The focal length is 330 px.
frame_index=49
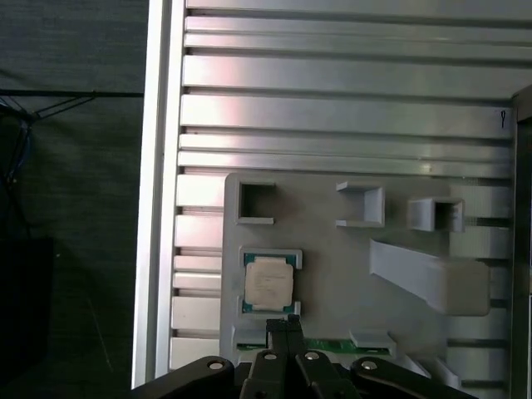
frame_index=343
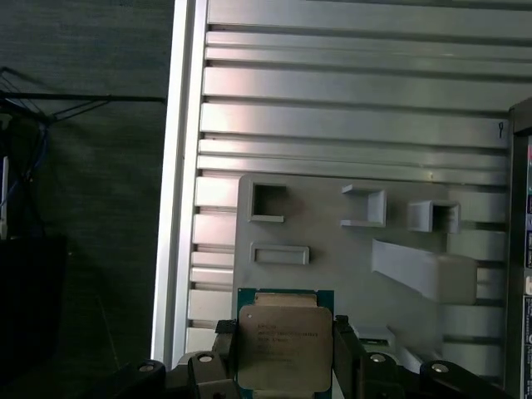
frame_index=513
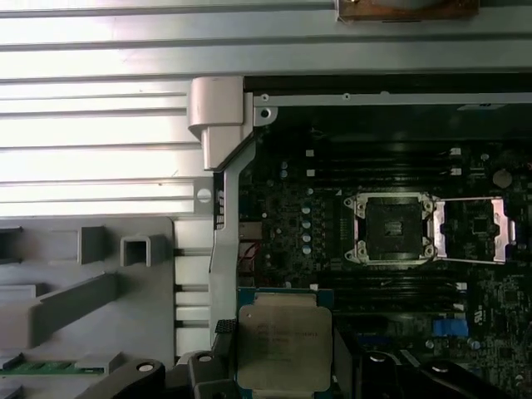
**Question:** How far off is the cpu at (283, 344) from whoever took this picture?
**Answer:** approximately 149 millimeters

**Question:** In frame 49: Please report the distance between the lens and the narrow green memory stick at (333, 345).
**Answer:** approximately 300 millimeters

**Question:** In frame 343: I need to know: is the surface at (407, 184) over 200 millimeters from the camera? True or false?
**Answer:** true

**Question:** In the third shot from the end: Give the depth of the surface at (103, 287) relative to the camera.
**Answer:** approximately 1158 millimeters

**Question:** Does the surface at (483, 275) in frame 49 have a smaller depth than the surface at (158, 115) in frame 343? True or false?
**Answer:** true

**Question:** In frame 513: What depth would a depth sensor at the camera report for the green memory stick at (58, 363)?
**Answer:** approximately 352 millimeters

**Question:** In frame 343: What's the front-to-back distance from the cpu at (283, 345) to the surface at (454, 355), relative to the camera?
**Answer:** approximately 192 millimeters

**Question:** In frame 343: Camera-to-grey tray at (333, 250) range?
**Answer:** approximately 339 millimeters

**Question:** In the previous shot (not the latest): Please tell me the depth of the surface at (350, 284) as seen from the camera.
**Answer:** approximately 337 millimeters

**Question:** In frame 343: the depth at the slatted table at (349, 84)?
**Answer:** approximately 352 millimeters

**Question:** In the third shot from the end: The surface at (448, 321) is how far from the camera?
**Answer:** approximately 316 millimeters

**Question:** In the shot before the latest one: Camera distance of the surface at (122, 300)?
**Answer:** approximately 1188 millimeters

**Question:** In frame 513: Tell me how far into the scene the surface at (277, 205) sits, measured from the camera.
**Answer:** approximately 347 millimeters

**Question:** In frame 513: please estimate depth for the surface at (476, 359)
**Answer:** approximately 339 millimeters

